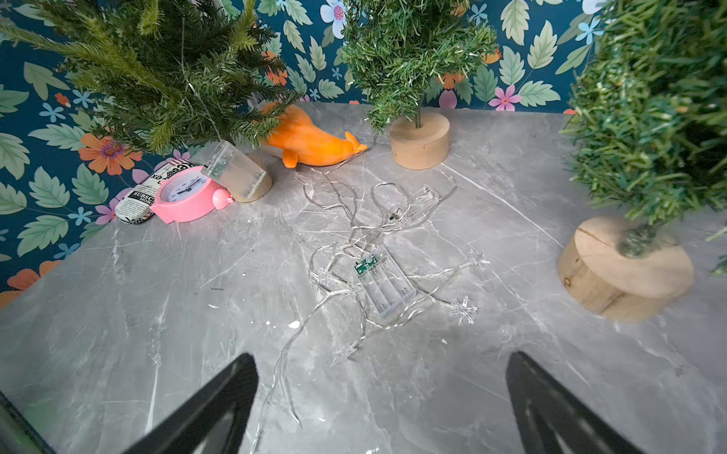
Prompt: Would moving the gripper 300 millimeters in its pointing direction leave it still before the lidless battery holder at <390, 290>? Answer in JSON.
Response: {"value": false}

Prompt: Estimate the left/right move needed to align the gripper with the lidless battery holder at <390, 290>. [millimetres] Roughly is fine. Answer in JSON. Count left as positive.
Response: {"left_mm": -17}

